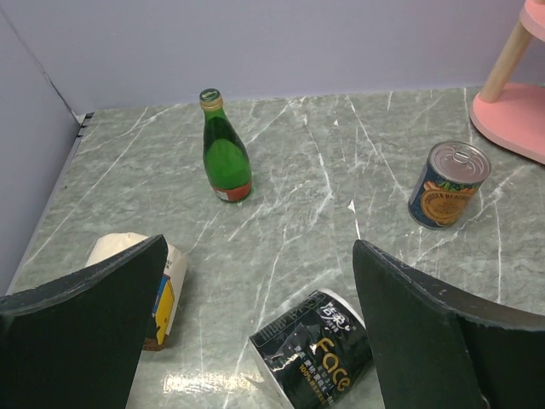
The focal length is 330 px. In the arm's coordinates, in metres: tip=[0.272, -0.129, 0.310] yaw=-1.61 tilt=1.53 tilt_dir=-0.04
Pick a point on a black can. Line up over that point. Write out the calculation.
Black can: at (312, 355)
Where the gripper would land: (270, 357)
Error right in the picture ~ 0.039 m
Error up in the picture ~ 0.001 m
Picture right, in the arm's axes = (cos(yaw), sin(yaw)) = (cos(-1.61), sin(-1.61)) = (-0.039, -0.999)
Picture up, in the arm's axes = (-sin(yaw), cos(yaw)) = (0.999, -0.039)
Move = error right * picture right + error up * picture up = 0.039 * (-0.039, -0.999) + 0.001 * (0.999, -0.039) = (-0.001, -0.039) m
Target = tip + move = (0.272, -0.129) + (-0.001, -0.039) = (0.271, -0.168) m
Length of the move = sqrt((-0.001)**2 + (-0.039)**2) = 0.039 m
Lined up to begin with (within 0.02 m)? 0.039 >= 0.02, so no
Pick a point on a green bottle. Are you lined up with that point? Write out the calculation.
Green bottle: at (226, 159)
Where the gripper would land: (270, 357)
Error right in the picture ~ -0.066 m
Error up in the picture ~ 0.258 m
Picture right, in the arm's axes = (cos(yaw), sin(yaw)) = (cos(-1.61), sin(-1.61)) = (-0.039, -0.999)
Picture up, in the arm's axes = (-sin(yaw), cos(yaw)) = (0.999, -0.039)
Move = error right * picture right + error up * picture up = -0.066 * (-0.039, -0.999) + 0.258 * (0.999, -0.039) = (0.260, 0.056) m
Target = tip + move = (0.272, -0.129) + (0.260, 0.056) = (0.532, -0.073) m
Length of the move = sqrt(0.260**2 + 0.056**2) = 0.266 m
Lined up (within 0.02 m)? 0.266 >= 0.02, so no
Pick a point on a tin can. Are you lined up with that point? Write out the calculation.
Tin can: at (456, 168)
Where the gripper would land: (270, 357)
Error right in the picture ~ 0.232 m
Error up in the picture ~ 0.218 m
Picture right, in the arm's axes = (cos(yaw), sin(yaw)) = (cos(-1.61), sin(-1.61)) = (-0.039, -0.999)
Picture up, in the arm's axes = (-sin(yaw), cos(yaw)) = (0.999, -0.039)
Move = error right * picture right + error up * picture up = 0.232 * (-0.039, -0.999) + 0.218 * (0.999, -0.039) = (0.209, -0.240) m
Target = tip + move = (0.272, -0.129) + (0.209, -0.240) = (0.481, -0.369) m
Length of the move = sqrt(0.209**2 + (-0.240)**2) = 0.318 m
Lined up (within 0.02 m)? 0.318 >= 0.02, so no
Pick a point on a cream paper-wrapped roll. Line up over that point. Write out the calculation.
Cream paper-wrapped roll: at (112, 243)
Where the gripper would land: (270, 357)
Error right in the picture ~ -0.183 m
Error up in the picture ~ 0.119 m
Picture right, in the arm's axes = (cos(yaw), sin(yaw)) = (cos(-1.61), sin(-1.61)) = (-0.039, -0.999)
Picture up, in the arm's axes = (-sin(yaw), cos(yaw)) = (0.999, -0.039)
Move = error right * picture right + error up * picture up = -0.183 * (-0.039, -0.999) + 0.119 * (0.999, -0.039) = (0.126, 0.178) m
Target = tip + move = (0.272, -0.129) + (0.126, 0.178) = (0.398, 0.049) m
Length of the move = sqrt(0.126**2 + 0.178**2) = 0.218 m
Lined up to begin with (within 0.02 m)? 0.218 >= 0.02, so no
